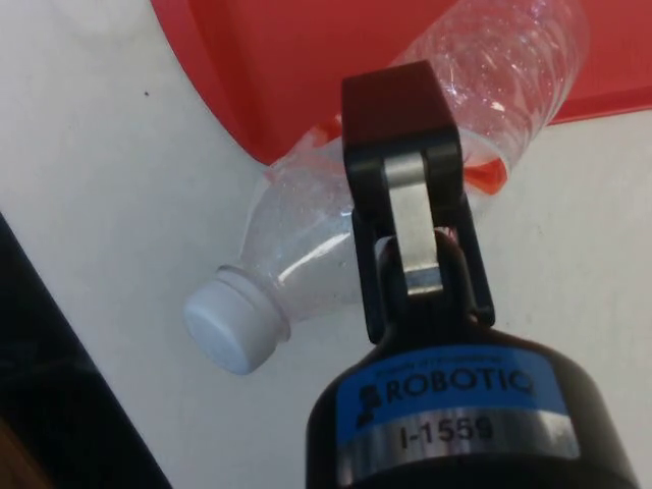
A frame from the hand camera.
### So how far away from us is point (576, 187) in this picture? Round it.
About 43cm.

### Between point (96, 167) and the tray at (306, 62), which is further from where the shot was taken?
Point (96, 167).

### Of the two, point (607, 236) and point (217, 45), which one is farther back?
Point (607, 236).

